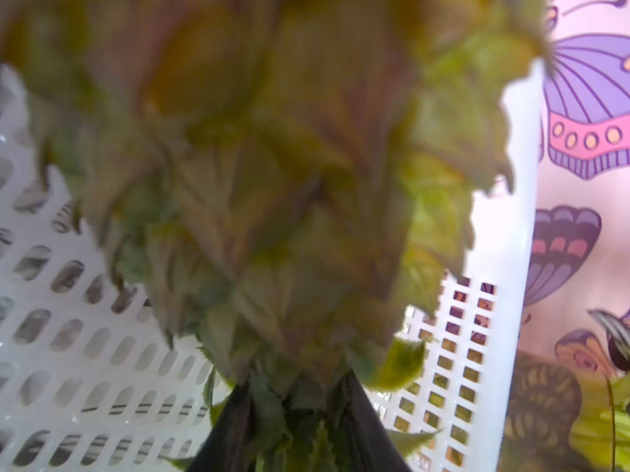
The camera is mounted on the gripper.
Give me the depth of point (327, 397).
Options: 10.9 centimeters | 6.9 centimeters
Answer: 6.9 centimeters
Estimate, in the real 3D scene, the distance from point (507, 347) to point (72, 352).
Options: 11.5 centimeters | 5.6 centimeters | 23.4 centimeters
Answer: 23.4 centimeters
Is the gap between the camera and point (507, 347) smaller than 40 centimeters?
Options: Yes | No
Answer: Yes
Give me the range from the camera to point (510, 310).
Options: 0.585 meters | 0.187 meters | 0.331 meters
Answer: 0.187 meters
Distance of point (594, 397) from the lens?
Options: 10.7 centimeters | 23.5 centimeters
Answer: 23.5 centimeters
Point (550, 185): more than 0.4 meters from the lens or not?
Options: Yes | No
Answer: No
